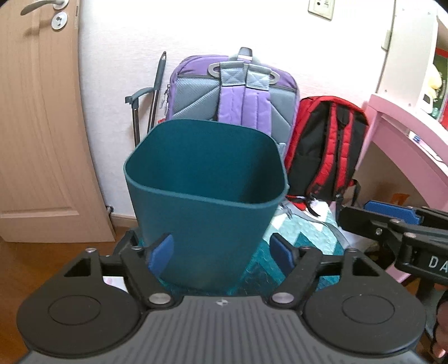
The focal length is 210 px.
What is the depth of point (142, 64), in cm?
52.0
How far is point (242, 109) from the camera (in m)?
0.431
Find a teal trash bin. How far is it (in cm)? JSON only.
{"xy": [209, 183], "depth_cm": 48.5}
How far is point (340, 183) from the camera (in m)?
0.634
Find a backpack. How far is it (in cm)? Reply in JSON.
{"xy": [237, 90], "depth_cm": 40.7}
